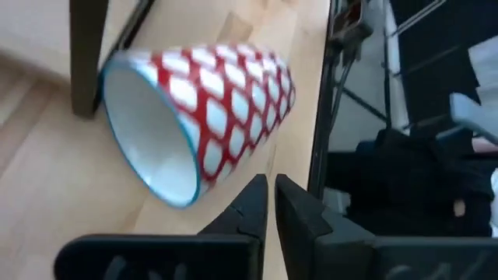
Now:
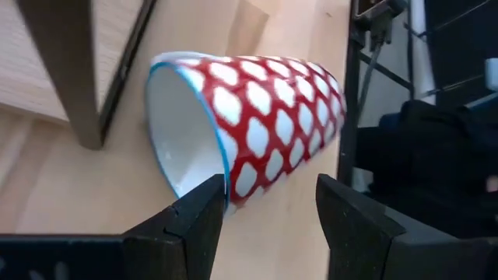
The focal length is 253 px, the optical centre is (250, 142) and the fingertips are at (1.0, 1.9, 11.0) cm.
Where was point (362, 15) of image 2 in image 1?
[336, 35]
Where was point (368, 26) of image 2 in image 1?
[341, 47]
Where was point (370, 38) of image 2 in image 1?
[343, 57]
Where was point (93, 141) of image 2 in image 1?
[86, 109]
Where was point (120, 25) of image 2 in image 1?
[122, 10]
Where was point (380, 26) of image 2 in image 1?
[352, 47]
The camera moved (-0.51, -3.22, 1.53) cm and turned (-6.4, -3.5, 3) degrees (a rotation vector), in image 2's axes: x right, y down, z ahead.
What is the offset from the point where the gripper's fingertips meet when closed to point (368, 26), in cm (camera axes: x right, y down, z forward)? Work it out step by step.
Same point in image 1: (341, 47)
Lens distortion: small
Corrected for the turn = (341, 47) rotated by (6.4, 3.5, -3) degrees = (358, 5)
Shift in y = 5 − 26 = -21 px
Pixels from centre = 5 − 142 = -137 px
Depth = (focal length × move down − pixels from centre × move ahead) / shift = (253 × (-3.22) − (-137) × 1.53) / (-21) = (-814.66 − (-209.61)) / (-21) = -605.05 / (-21) = 28.8 cm
Right of the camera ≈ 13.6 cm
Down from the camera ≈ -13.3 cm
Offset = (right, down, depth) − fingertips = (13.6, -13.3, 28.8) − (1.0, 1.9, 11.0) = (12.6, -15.2, 17.8) cm
Between the fingers? no
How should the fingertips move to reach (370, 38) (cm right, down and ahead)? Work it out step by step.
Same point in image 1: (343, 57)
Lens distortion: small
Corrected for the turn = (343, 57) rotated by (6.4, 3.5, -3) degrees = (360, 16)
Shift in y = 16 − 38 = -22 px
Pixels from centre = 16 − 142 = -126 px
Depth = (focal length × move down − pixels from centre × move ahead) / shift = (253 × (-3.22) − (-126) × 1.53) / (-22) = (-814.66 − (-192.78)) / (-22) = -621.88 / (-22) = 28.3 cm
Right of the camera ≈ 13.6 cm
Down from the camera ≈ -11.7 cm
Offset = (right, down, depth) − fingertips = (13.6, -11.7, 28.3) − (1.0, 1.9, 11.0) = (12.6, -13.6, 17.3) cm
Between the fingers? no
